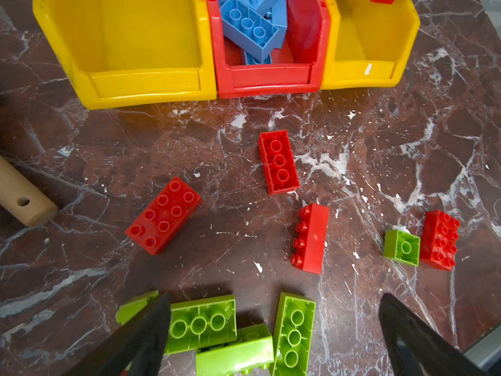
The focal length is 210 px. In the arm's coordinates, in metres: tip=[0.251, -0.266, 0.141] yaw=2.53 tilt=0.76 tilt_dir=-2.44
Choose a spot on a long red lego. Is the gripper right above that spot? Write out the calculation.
Long red lego: pixel (161, 220)
Going straight down, the gripper lands at: (242, 275)
Error right in the image ≈ -0.077 m
Error up in the image ≈ 0.049 m
Image right, in the arm's axes = (cos(yaw), sin(yaw)) = (cos(2.53), sin(2.53)) = (-0.819, 0.574)
Image up, in the arm's axes = (-sin(yaw), cos(yaw)) = (-0.574, -0.819)
Move = error right × image right + error up × image up = -0.077 × (-0.819, 0.574) + 0.049 × (-0.574, -0.819) = (0.035, -0.084) m
New position = tip + move = (0.251, -0.266) + (0.035, -0.084) = (0.286, -0.350) m
Length of the move = √(0.035² + (-0.084)²) = 0.091 m
Lined up (within 0.02 m)? 0.091 ≥ 0.02, so no
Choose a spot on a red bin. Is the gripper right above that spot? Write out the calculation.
Red bin: pixel (295, 72)
Going straight down, the gripper lands at: (242, 275)
Error right in the image ≈ 0.048 m
Error up in the image ≈ 0.203 m
Image right, in the arm's axes = (cos(yaw), sin(yaw)) = (cos(2.53), sin(2.53)) = (-0.819, 0.574)
Image up, in the arm's axes = (-sin(yaw), cos(yaw)) = (-0.574, -0.819)
Move = error right × image right + error up × image up = 0.048 × (-0.819, 0.574) + 0.203 × (-0.574, -0.819) = (-0.156, -0.139) m
New position = tip + move = (0.251, -0.266) + (-0.156, -0.139) = (0.095, -0.405) m
Length of the move = √((-0.156)² + (-0.139)²) = 0.209 m
Lined up (within 0.02 m)? 0.209 ≥ 0.02, so no
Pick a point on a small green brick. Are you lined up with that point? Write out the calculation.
Small green brick: pixel (401, 243)
Going straight down, the gripper lands at: (242, 275)
Error right in the image ≈ 0.181 m
Error up in the image ≈ 0.028 m
Image right, in the arm's axes = (cos(yaw), sin(yaw)) = (cos(2.53), sin(2.53)) = (-0.819, 0.574)
Image up, in the arm's axes = (-sin(yaw), cos(yaw)) = (-0.574, -0.819)
Move = error right × image right + error up × image up = 0.181 × (-0.819, 0.574) + 0.028 × (-0.574, -0.819) = (-0.164, 0.081) m
New position = tip + move = (0.251, -0.266) + (-0.164, 0.081) = (0.087, -0.185) m
Length of the move = √((-0.164)² + 0.081²) = 0.183 m
Lined up (within 0.02 m)? 0.183 ≥ 0.02, so no
